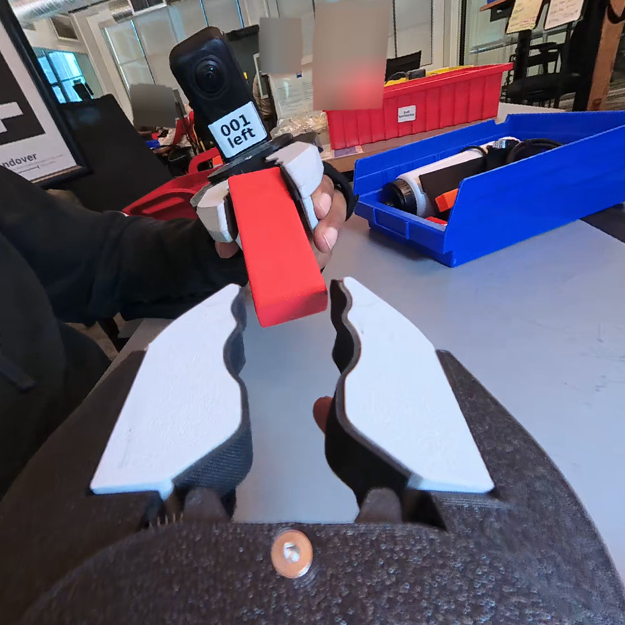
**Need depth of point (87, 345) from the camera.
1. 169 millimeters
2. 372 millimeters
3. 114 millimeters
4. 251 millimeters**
2. 372 millimeters

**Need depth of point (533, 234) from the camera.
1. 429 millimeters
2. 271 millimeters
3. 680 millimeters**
1. 429 millimeters

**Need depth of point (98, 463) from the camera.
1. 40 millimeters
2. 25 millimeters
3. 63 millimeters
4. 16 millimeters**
3. 63 millimeters

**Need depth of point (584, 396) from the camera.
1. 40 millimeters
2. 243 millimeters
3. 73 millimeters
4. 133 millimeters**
2. 243 millimeters

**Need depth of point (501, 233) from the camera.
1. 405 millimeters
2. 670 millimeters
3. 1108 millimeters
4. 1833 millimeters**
1. 405 millimeters

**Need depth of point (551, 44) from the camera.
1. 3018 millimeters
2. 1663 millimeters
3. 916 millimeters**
1. 3018 millimeters

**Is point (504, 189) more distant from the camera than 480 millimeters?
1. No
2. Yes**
1. No

